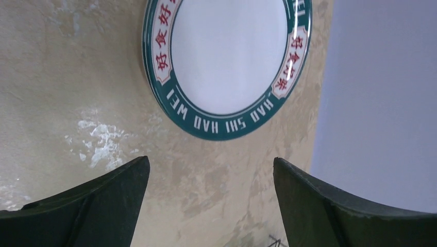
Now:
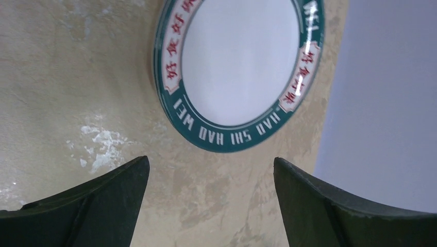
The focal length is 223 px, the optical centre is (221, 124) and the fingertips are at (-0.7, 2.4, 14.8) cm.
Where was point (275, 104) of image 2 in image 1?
[268, 91]
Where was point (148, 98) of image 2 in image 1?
[141, 91]
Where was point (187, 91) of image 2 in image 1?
[179, 82]
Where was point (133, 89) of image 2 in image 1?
[126, 82]
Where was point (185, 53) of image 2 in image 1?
[174, 44]
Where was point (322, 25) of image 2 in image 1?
[309, 10]
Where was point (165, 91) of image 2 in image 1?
[156, 82]
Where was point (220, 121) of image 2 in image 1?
[214, 110]
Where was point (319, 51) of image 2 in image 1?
[308, 35]
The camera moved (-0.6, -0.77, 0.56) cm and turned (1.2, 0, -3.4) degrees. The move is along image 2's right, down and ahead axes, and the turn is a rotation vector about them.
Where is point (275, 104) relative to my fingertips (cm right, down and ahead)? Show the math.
In image 1: (268, 91)
Lens distortion: small
With the camera's turn undone = (268, 91) rotated by (-1.2, 0, 3.4) degrees = (270, 99)
Disparity in x = 270 - 275 = -5 px, too small to triangulate
Depth by eye ~ 27.6 cm
Right of the camera = (x - centre x) * depth / focal length = (275 - 221) * 27.6 / 223 = 6.7 cm
Down from the camera = (y - centre y) * depth / focal length = (104 - 124) * 27.6 / 223 = -2.5 cm
From the fingertips = (right, down, depth) - fingertips = (6.7, -2.5, 27.6) - (-0.7, 2.4, 14.8) = (7.4, -4.9, 12.8) cm
Would the fingertips close on that exact spot? no
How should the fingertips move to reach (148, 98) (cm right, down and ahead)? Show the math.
In image 1: (141, 91)
Lens distortion: small
With the camera's turn undone = (141, 91) rotated by (-1.2, 0, 3.4) degrees = (143, 91)
Disparity in y = 91 - 98 = -7 px, too small to triangulate
Depth by eye ~ 20.2 cm
Right of the camera = (x - centre x) * depth / focal length = (148 - 221) * 20.2 / 223 = -6.6 cm
Down from the camera = (y - centre y) * depth / focal length = (98 - 124) * 20.2 / 223 = -2.4 cm
From the fingertips = (right, down, depth) - fingertips = (-6.6, -2.4, 20.2) - (-0.7, 2.4, 14.8) = (-5.9, -4.8, 5.4) cm
Would the fingertips close on that exact spot? no
